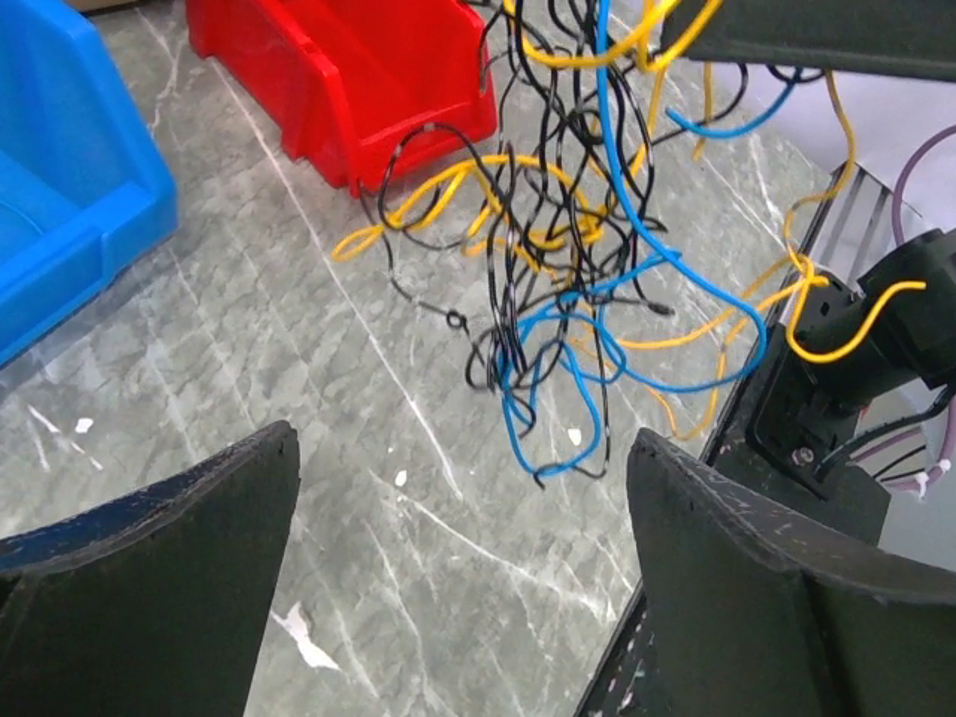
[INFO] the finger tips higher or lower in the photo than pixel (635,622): higher
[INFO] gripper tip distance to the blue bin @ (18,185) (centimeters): 29.5
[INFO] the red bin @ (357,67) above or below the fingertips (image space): above
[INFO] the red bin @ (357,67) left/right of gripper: left
